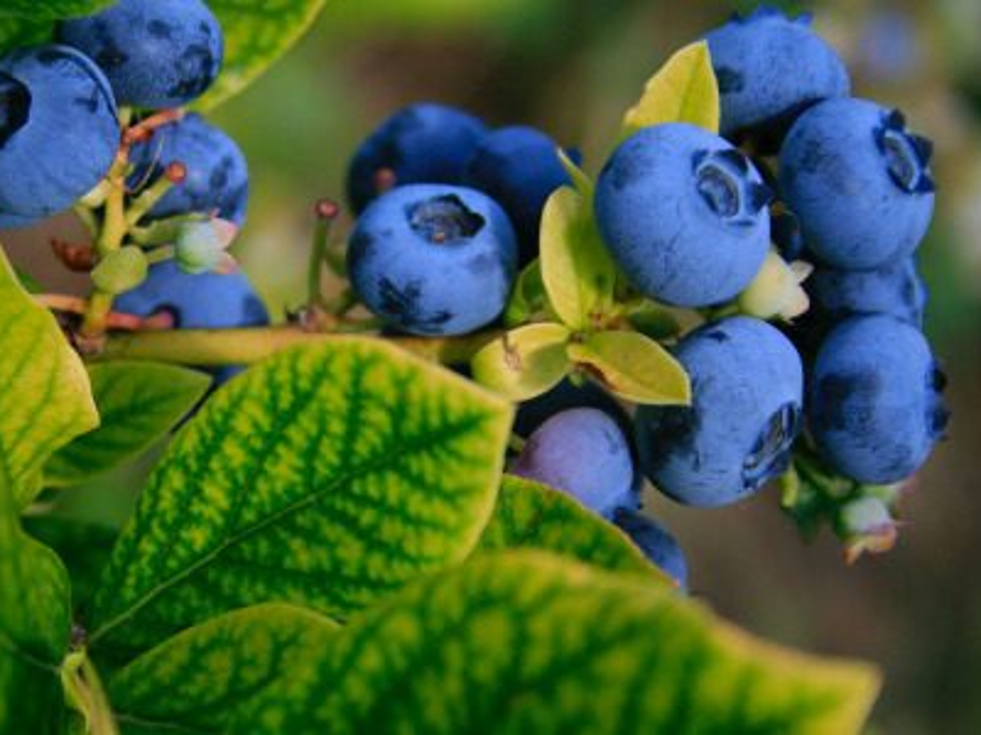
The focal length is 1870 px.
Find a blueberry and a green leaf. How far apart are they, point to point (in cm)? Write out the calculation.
Blueberry: pixel (724, 415), depth ≈ 14.9 cm
Green leaf: pixel (305, 491), depth ≈ 13.4 cm
Offset across the image ≈ 3.4 cm
Depth offset = 14.9 - 13.4 = 1.5 cm
Distance = sqrt(offset across the image^2 + depth offset^2) = sqrt(3.4^2 + 1.5^2) = 3.7 cm
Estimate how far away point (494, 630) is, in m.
0.11
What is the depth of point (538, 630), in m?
0.11
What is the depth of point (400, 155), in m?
0.18
